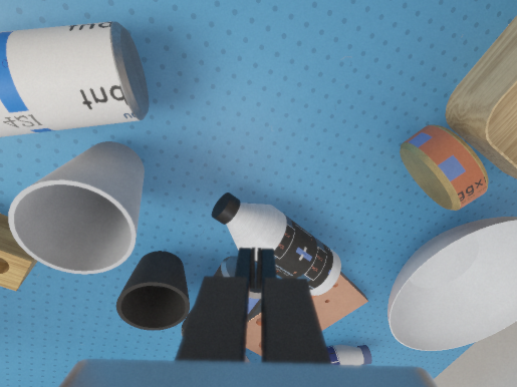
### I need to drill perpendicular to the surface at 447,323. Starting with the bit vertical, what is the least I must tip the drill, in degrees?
47

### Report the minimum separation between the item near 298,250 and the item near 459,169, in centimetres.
11.9

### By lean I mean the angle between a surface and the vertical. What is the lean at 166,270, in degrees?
9

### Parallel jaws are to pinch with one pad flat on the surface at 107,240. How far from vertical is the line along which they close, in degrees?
84

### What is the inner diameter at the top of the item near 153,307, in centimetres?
6.5

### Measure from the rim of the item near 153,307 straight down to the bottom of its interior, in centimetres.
5.4

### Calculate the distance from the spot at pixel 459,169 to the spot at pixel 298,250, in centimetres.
16.1

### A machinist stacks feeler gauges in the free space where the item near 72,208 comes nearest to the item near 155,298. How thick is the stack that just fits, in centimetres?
6.3

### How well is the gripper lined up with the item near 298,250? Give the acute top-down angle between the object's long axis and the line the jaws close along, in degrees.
41

